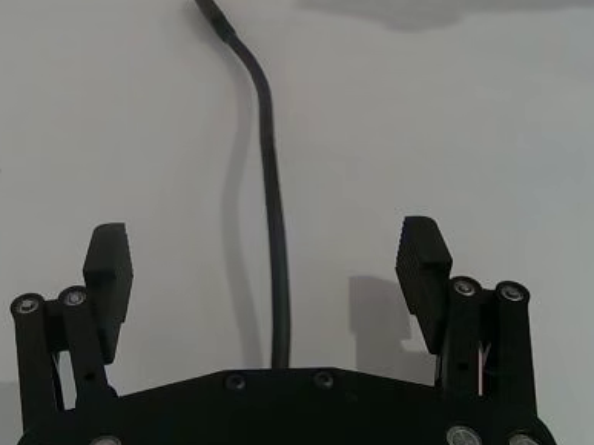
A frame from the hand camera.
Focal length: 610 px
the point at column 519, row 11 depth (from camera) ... 28 centimeters
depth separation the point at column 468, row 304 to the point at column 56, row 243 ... 6 centimeters
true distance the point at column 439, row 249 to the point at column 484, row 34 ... 15 centimeters
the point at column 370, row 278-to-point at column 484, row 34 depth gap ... 7 centimeters
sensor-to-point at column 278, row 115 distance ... 25 centimeters
